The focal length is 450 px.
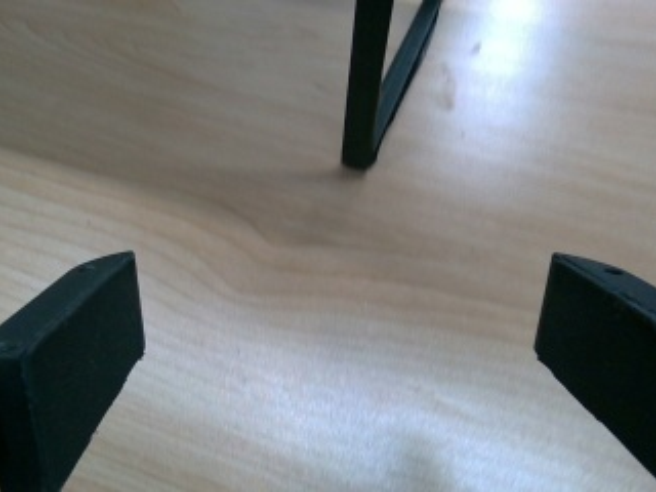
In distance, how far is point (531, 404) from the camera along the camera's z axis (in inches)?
5.79

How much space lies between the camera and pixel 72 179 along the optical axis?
0.196 m

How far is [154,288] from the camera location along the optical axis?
0.540 ft

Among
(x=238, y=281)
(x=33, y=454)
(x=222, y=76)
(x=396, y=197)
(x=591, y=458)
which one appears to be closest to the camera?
(x=33, y=454)

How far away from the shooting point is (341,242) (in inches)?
7.16

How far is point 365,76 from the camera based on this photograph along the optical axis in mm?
168

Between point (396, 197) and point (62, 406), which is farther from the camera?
point (396, 197)

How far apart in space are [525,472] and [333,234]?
0.104 meters

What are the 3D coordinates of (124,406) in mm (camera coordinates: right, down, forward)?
(-65, 51, 138)

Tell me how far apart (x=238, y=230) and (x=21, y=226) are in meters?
0.092

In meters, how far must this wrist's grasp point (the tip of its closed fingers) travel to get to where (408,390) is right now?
0.059

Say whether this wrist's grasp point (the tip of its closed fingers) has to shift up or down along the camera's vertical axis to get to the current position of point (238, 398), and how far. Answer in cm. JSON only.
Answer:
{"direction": "down", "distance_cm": 4.3}

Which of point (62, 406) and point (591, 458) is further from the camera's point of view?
point (591, 458)

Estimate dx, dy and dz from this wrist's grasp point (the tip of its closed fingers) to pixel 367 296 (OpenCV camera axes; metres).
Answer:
(0.013, 0.012, 0.055)

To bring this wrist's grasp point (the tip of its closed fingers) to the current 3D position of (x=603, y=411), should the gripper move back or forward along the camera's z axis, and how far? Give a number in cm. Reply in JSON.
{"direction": "back", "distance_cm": 2.9}

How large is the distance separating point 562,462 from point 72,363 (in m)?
0.138

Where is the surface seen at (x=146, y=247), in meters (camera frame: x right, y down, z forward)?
(-0.073, 0.000, 0.175)

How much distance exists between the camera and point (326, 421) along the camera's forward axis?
140mm

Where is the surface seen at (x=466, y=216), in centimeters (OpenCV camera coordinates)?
(5.8, -1.3, 19.4)

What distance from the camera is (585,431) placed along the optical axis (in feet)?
0.470

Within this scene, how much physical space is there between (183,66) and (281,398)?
0.201 meters

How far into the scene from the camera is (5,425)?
0.058m

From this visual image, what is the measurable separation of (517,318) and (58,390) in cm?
14.9

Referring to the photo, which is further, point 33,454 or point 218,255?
point 218,255

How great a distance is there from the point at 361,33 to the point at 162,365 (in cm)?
13.3

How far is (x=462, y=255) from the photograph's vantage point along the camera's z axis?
0.181m

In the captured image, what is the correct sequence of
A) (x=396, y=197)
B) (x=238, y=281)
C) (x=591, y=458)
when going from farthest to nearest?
(x=396, y=197) → (x=238, y=281) → (x=591, y=458)
